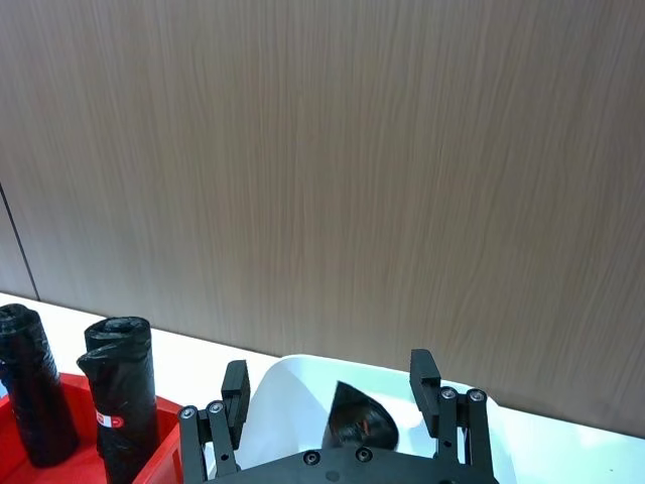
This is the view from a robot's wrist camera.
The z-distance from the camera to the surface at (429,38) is 325 millimeters.
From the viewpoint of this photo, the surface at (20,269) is 605 millimeters away.
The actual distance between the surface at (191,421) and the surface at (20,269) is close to 633 millimeters.
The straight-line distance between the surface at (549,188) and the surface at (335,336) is 282 millimeters.
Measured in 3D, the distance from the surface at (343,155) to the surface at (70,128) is 336 millimeters.
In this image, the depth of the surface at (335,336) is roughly 485 millimeters.
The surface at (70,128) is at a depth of 470 millimeters.
